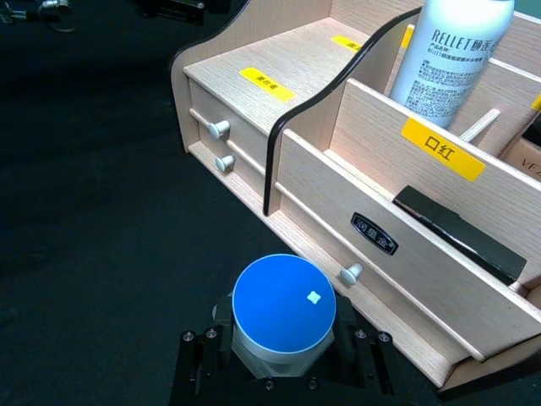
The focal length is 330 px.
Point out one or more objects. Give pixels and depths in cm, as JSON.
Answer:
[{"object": "watermelon frost jar", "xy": [283, 309], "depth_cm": 16.9}]

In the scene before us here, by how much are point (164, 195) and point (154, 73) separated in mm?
202

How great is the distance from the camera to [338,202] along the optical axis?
0.643 ft

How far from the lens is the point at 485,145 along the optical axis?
0.230 meters

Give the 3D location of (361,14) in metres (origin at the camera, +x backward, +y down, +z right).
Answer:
(-0.307, -0.175, 0.087)

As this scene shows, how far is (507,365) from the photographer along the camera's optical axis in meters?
0.142

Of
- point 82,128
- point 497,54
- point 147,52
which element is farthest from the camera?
point 147,52

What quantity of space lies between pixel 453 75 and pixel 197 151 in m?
0.213

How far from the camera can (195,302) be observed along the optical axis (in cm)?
22.6

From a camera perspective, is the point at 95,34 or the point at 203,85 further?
the point at 95,34

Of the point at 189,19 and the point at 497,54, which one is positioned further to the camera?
the point at 189,19

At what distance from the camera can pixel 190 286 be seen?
0.232 m

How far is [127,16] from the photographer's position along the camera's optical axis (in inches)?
19.66

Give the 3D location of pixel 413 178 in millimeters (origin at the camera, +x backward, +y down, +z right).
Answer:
(-215, -16, 94)

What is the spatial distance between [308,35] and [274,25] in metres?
0.033

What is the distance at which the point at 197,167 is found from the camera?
0.304 m

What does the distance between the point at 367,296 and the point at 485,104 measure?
0.490ft

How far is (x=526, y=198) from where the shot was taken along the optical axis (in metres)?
0.169
